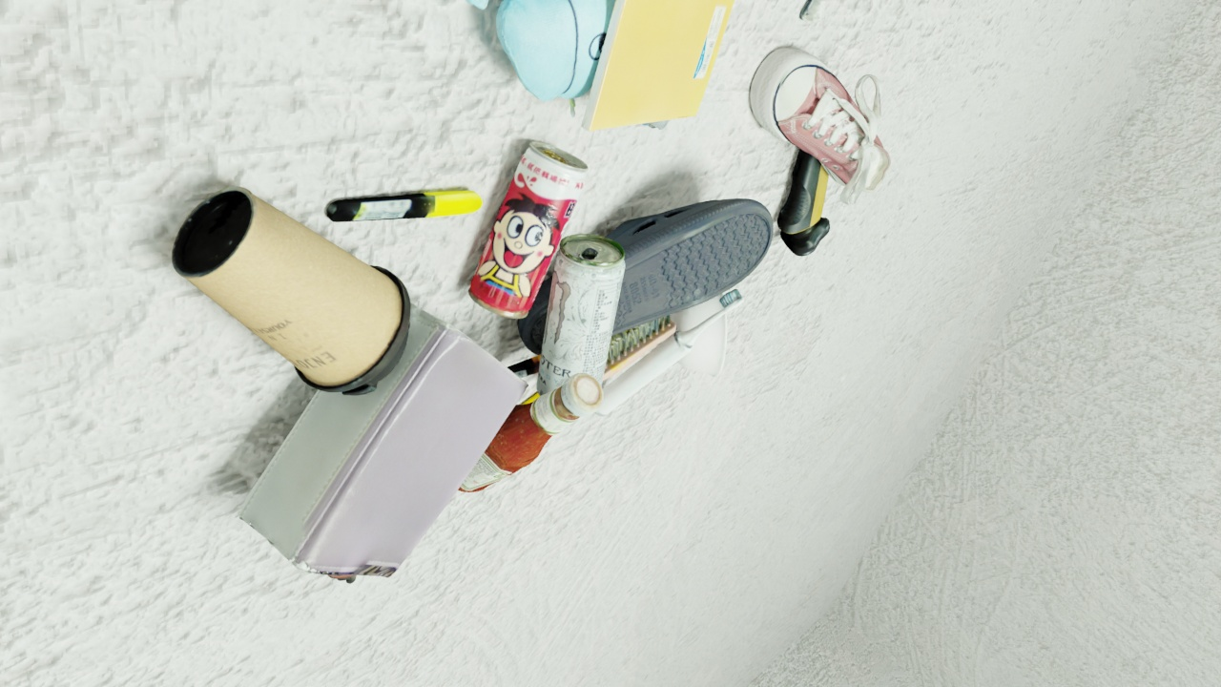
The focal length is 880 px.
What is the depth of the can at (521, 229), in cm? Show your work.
Opposite edges: (561, 149), (491, 311)
Real size across the line of sight ≈ 14.0 cm
Apparent size = √((561 - 491)² + (311 - 149)²) = 176 px
Distance = focal length · real size / apparent size = 880 · 14.0 / 176 = 70.0 cm
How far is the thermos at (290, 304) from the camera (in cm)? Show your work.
Opposite edges: (177, 231), (399, 359)
Real size across the line of sight ≈ 15.9 cm
Apparent size = √((399 - 177)² + (359 - 231)²) = 256 px
Distance = focal length · real size / apparent size = 880 · 15.9 / 256 = 54.7 cm
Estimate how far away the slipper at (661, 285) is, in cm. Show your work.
Opposite edges: (518, 321), (772, 231)
Real size across the line of sight ≈ 25.5 cm
Apparent size = √((772 - 518)² + (321 - 231)²) = 269 px
Distance = focal length · real size / apparent size = 880 · 25.5 / 269 = 83.4 cm
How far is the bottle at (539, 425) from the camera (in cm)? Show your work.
Opposite edges: (459, 490), (596, 379)
Real size across the line of sight ≈ 15.3 cm
Apparent size = √((596 - 459)² + (490 - 379)²) = 176 px
Distance = focal length · real size / apparent size = 880 · 15.3 / 176 = 76.5 cm
